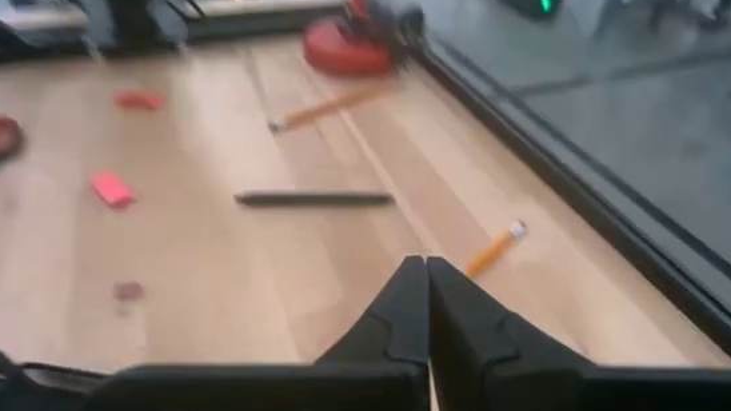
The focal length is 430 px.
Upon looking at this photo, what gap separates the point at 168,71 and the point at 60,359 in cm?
40.5

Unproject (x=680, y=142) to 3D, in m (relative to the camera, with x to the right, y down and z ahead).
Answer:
(1.577, -0.317, 2.090)

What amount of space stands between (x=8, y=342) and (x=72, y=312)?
0.038 metres

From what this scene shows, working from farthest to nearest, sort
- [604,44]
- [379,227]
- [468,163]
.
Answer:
[604,44]
[468,163]
[379,227]

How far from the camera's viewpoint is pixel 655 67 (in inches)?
108.04

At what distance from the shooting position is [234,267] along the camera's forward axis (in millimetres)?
345

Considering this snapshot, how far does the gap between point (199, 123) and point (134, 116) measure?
75mm

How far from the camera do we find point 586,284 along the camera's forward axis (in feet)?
1.142

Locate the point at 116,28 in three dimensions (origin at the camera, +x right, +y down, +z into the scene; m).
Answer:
(-0.334, -0.238, 0.588)

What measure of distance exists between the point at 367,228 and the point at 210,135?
0.216 m

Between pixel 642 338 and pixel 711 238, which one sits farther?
pixel 711 238

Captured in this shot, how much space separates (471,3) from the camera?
3.391 metres

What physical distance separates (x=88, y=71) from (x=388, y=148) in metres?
0.405

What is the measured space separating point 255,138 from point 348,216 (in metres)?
0.157

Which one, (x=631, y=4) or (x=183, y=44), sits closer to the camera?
(x=183, y=44)

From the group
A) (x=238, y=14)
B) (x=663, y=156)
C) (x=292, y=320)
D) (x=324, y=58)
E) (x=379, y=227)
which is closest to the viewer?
(x=292, y=320)

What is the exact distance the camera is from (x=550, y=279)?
1.152 feet

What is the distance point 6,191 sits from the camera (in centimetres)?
39.5

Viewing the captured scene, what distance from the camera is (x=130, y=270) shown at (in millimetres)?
338

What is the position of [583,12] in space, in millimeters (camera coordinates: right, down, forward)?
(1649, -1457, 3196)

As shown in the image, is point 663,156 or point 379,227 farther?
point 663,156

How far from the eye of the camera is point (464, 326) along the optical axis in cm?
6.7

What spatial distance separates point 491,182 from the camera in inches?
17.29
